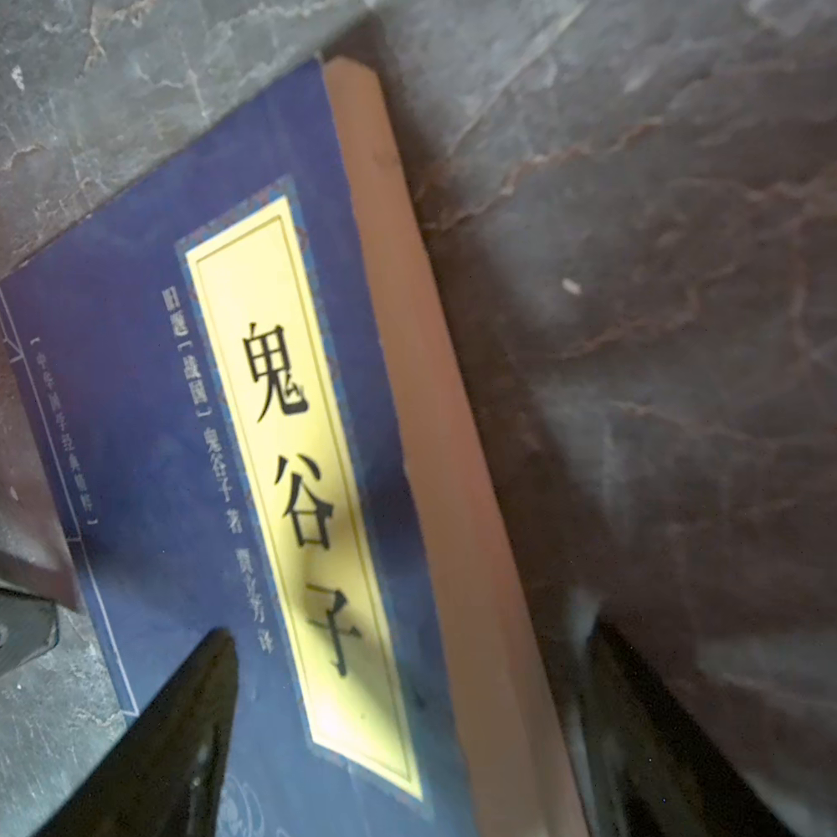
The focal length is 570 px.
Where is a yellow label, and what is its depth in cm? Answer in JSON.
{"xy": [246, 265], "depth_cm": 9.5}
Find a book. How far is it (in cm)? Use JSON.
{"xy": [229, 349], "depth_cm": 10.2}
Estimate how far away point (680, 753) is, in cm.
6.8
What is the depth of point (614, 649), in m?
0.09
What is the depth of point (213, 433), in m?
0.11
